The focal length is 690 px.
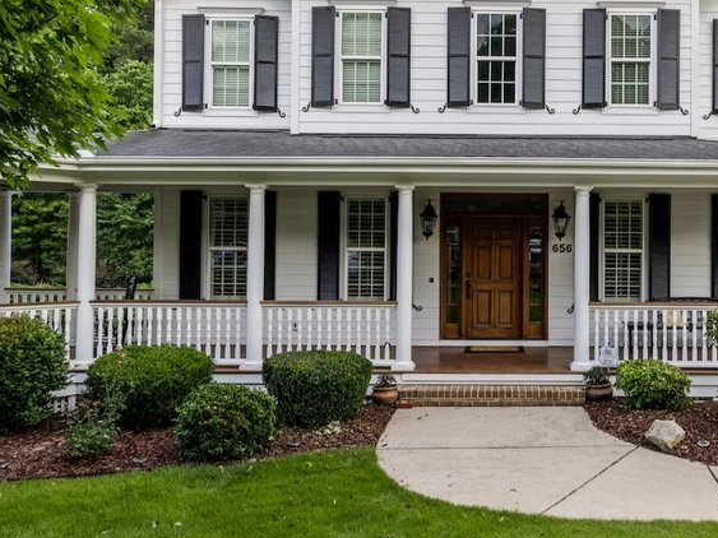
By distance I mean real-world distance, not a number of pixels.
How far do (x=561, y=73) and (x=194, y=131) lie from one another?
573 cm

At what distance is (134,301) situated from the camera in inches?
404

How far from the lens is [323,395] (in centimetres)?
818

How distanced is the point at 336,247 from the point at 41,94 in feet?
23.7

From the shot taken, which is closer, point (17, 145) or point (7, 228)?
point (17, 145)

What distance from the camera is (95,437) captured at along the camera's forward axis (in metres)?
7.45

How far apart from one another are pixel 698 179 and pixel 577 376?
3044 millimetres

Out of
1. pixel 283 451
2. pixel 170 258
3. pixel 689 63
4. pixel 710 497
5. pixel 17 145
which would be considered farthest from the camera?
pixel 170 258

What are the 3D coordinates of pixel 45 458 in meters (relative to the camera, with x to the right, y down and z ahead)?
(-2.94, 1.82, 7.76)

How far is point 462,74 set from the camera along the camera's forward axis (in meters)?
10.1

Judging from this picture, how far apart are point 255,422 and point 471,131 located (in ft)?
17.4

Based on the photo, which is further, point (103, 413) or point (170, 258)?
point (170, 258)

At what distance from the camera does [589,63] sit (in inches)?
380

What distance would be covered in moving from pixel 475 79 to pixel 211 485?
6.66 metres

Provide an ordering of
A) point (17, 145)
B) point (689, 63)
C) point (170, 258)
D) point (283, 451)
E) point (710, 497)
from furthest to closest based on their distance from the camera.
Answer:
point (170, 258), point (689, 63), point (283, 451), point (710, 497), point (17, 145)

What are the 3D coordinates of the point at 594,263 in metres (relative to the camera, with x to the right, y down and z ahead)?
(3.73, -0.09, 10.28)

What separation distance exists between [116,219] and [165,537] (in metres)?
15.6

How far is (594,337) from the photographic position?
910 centimetres

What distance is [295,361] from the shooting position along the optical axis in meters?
8.43

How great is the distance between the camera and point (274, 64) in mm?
11141

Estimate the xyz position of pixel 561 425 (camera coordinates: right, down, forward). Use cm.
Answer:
(236, 179, 770)

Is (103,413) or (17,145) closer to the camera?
(17,145)

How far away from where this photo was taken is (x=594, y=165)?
8.20m
